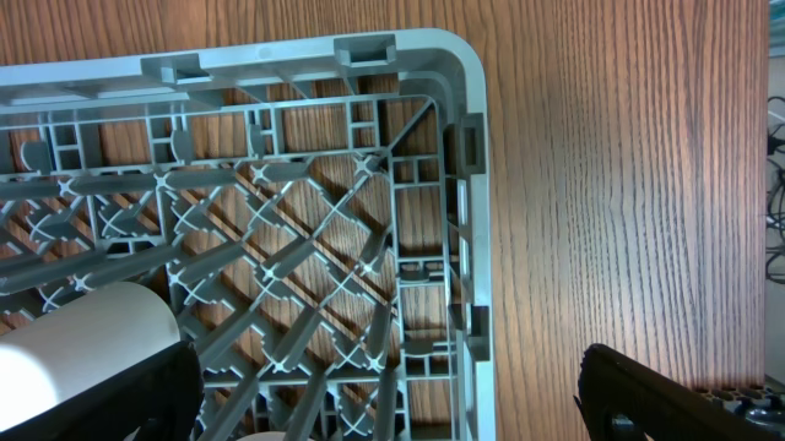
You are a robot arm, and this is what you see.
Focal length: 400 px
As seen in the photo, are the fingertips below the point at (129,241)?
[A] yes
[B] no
A
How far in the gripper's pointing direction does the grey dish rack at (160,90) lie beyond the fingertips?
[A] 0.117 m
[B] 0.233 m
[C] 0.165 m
C
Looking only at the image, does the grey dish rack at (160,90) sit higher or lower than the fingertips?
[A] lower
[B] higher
B
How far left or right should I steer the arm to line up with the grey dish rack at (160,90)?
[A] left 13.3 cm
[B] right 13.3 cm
A
